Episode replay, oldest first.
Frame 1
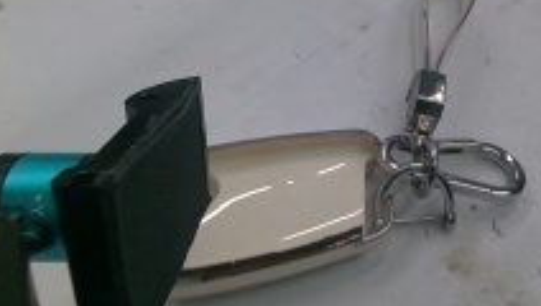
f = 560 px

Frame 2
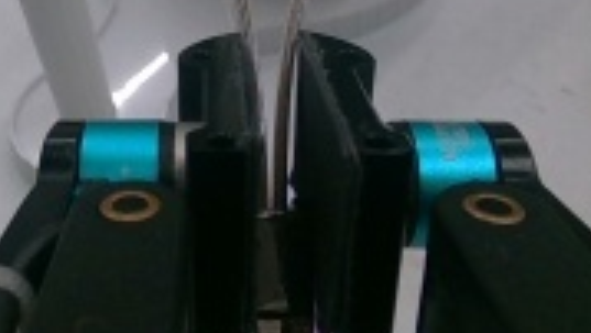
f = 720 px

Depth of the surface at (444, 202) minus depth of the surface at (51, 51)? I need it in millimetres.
-136

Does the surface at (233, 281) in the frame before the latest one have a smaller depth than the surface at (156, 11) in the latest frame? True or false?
true

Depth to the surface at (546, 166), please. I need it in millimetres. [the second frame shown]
265

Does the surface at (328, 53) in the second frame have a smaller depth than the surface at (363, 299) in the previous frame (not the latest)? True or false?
true

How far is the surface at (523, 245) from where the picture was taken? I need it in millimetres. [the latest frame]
72

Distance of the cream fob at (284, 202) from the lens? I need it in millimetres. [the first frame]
157

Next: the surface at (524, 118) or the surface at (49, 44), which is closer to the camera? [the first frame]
surface at (524, 118)

